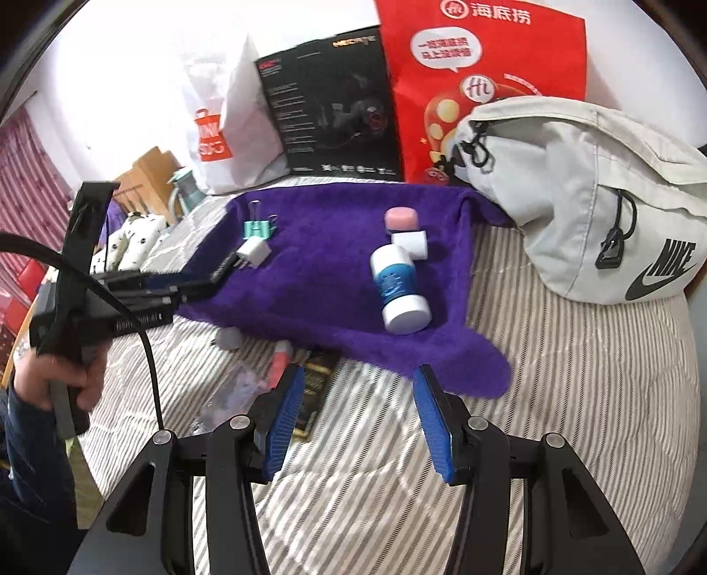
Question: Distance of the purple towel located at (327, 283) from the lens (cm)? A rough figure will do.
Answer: 28

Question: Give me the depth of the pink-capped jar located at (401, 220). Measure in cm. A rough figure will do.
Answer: 27

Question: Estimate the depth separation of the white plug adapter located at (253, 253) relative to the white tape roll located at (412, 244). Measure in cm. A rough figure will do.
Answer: 5

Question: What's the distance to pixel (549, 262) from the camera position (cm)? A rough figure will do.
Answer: 20

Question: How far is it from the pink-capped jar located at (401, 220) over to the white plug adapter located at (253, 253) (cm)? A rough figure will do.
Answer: 17

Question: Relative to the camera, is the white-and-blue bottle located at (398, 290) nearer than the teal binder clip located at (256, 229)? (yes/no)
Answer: Yes

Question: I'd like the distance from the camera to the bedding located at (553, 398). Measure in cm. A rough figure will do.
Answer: 17

